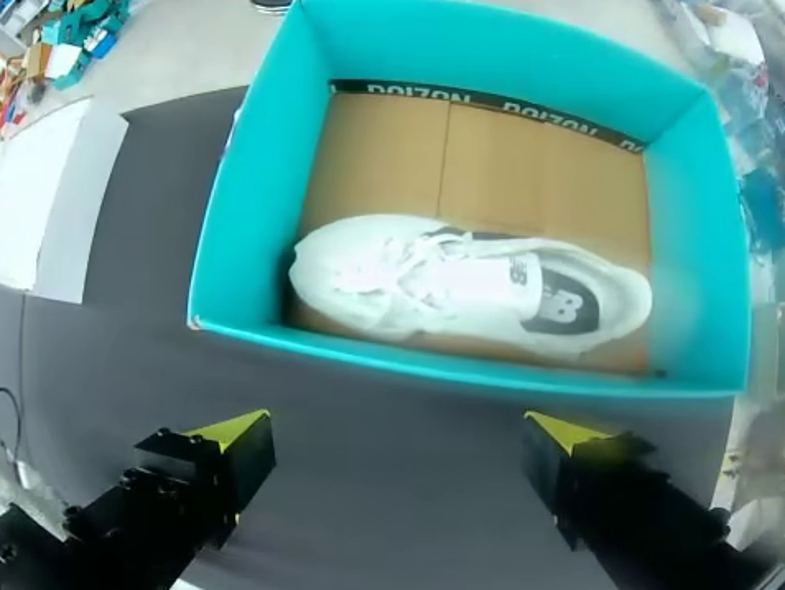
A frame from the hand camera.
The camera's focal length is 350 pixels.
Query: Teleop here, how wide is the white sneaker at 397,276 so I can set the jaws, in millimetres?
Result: About 73 mm, judging by the image.
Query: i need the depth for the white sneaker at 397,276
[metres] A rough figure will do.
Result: It's about 0.24 m away.
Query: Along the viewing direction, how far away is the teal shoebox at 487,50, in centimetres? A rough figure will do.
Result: I'd estimate 26 cm.
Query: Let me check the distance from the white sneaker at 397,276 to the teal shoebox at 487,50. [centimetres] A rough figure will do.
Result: 23 cm
